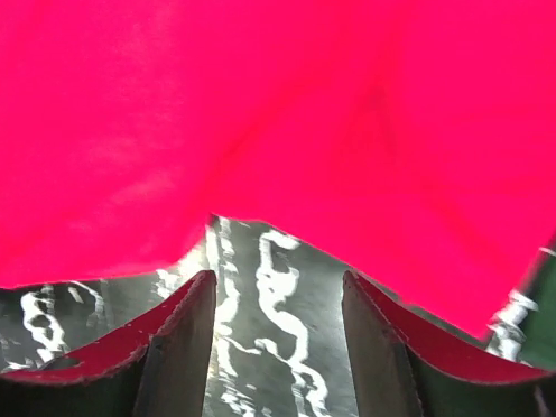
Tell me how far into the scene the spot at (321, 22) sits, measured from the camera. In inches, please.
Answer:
Its depth is about 9.4 in.
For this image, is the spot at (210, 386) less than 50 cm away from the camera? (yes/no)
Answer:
yes
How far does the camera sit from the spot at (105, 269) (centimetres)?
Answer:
It's about 28.4 cm away.
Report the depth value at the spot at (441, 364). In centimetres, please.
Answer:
Somewhere near 7.2 cm.
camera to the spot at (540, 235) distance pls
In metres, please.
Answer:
About 0.244 m.
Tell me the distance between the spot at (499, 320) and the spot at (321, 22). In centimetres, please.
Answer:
Looks like 20.2 cm.
